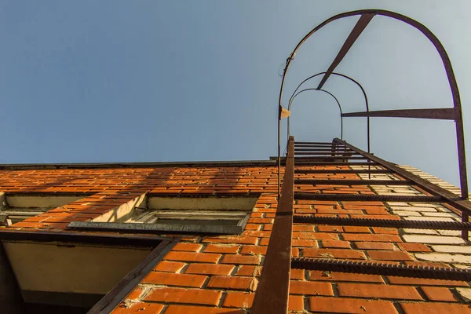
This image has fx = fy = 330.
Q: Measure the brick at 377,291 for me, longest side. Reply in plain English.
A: 255 millimeters.
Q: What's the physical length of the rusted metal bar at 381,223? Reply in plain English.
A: About 511 millimeters, I think.
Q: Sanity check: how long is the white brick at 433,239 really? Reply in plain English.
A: That's around 251 millimeters.
